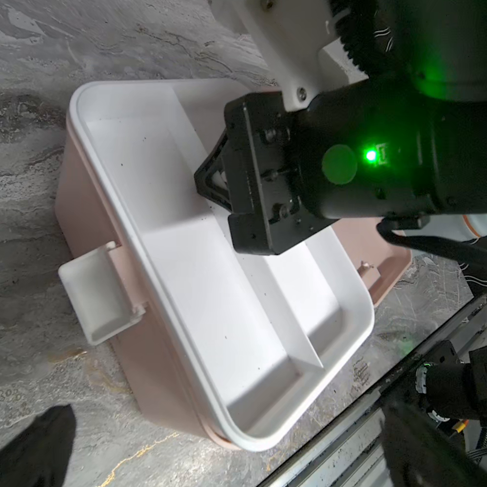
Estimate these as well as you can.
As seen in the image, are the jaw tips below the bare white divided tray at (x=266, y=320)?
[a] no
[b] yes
b
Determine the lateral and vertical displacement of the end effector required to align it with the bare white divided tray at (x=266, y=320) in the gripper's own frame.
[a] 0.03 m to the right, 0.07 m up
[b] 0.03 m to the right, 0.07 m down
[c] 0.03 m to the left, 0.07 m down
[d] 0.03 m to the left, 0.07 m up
b
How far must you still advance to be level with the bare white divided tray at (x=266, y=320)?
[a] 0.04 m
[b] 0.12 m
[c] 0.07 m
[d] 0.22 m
b
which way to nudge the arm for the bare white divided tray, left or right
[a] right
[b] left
a
